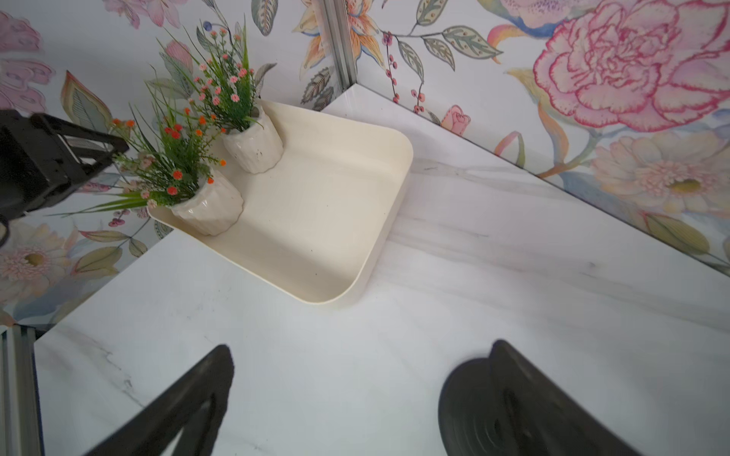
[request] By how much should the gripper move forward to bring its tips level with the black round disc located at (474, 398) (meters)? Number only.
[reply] 0.093
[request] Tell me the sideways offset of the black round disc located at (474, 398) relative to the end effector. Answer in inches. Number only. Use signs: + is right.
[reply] 4.7
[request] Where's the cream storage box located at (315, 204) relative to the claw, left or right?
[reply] left
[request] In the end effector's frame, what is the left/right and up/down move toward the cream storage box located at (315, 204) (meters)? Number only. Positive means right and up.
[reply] -0.072, -0.081
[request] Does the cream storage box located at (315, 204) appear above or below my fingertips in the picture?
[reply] above
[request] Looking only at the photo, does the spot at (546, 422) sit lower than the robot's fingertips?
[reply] yes
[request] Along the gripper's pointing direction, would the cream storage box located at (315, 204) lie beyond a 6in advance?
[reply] yes
